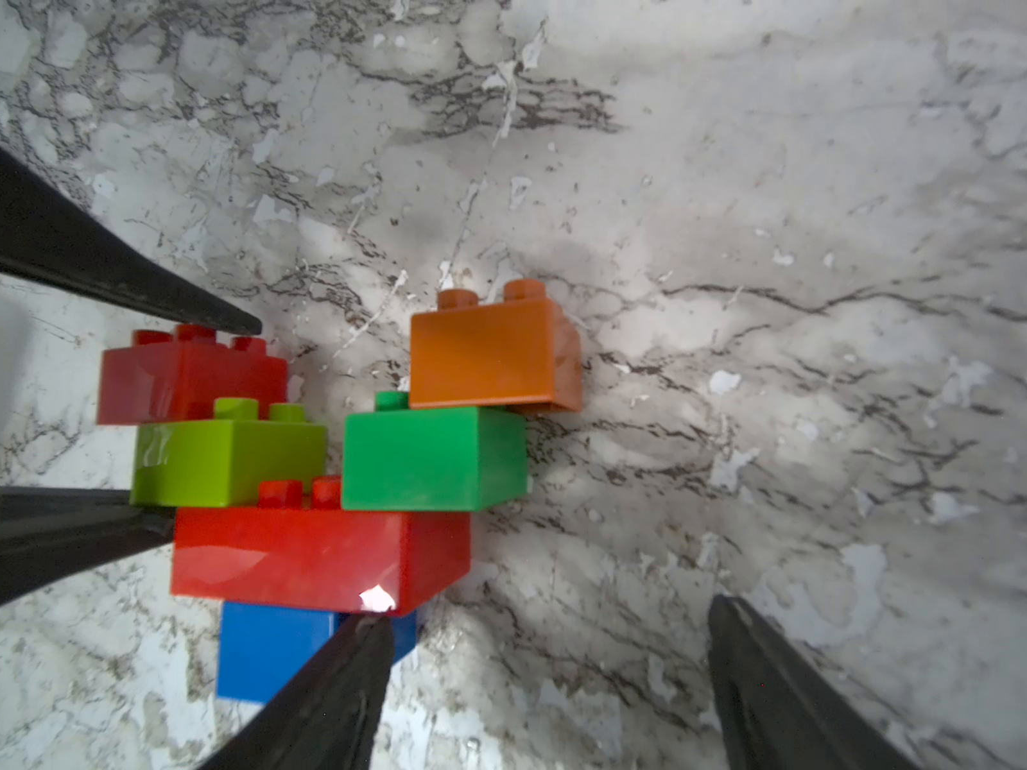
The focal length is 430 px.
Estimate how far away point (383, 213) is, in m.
0.137
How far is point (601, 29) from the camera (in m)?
0.126
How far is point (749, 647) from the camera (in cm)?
8.2
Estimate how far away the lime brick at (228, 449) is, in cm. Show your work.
Physical size ≈ 2.5 cm
Edges: (228, 398), (228, 505)
Size in pixels = 505 − 398 = 107 px
Depth = focal length × physical size / size in pixels = 430 × 2.5 / 107 = 10.0 cm
